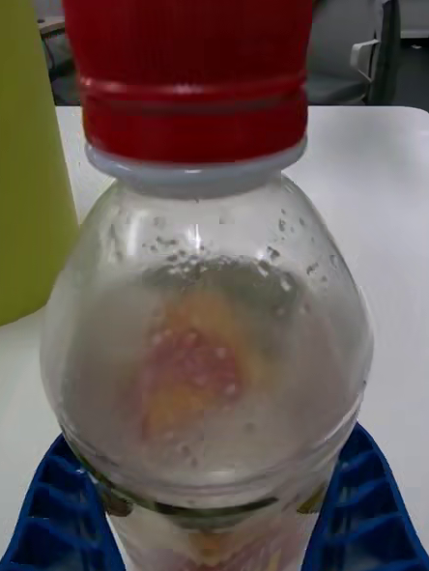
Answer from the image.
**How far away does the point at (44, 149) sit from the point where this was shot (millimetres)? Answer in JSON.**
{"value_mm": 255}

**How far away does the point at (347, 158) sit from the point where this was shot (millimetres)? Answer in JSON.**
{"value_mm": 497}

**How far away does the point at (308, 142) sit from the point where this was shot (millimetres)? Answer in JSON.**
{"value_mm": 547}

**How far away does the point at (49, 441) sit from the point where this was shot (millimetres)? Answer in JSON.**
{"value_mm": 216}

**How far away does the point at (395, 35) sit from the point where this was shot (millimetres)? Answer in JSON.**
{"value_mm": 2054}

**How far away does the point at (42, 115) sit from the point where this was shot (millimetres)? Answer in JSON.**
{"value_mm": 247}

